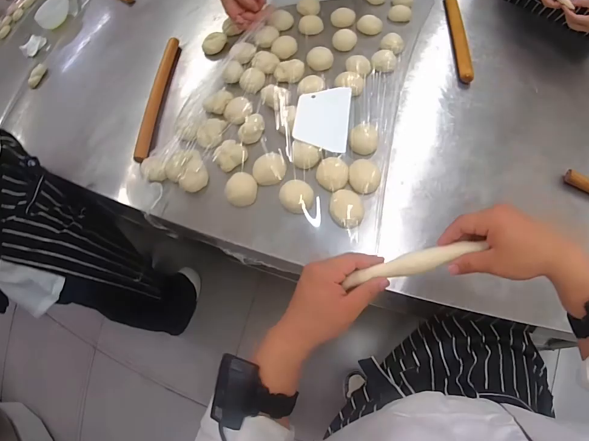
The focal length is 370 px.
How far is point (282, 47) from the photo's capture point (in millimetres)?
675

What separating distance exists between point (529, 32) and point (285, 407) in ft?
2.998

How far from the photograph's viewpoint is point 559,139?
58.5cm

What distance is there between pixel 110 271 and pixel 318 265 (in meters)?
0.606

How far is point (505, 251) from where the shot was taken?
1.030 ft

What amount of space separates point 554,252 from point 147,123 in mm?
654

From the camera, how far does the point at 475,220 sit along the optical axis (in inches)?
13.26

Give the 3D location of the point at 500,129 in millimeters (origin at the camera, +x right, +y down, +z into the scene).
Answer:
(366, -170, 589)

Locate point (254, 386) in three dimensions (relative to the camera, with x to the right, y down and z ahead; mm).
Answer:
(-46, 154, 328)

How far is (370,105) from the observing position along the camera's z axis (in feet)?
1.998

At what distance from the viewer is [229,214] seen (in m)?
0.587

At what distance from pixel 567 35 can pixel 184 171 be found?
94.8 cm

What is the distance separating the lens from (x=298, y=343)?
1.165 ft

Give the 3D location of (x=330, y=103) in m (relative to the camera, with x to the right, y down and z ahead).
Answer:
(0.053, -0.194, 0.602)

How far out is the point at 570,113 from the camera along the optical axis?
0.609 m

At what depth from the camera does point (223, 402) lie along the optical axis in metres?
0.316
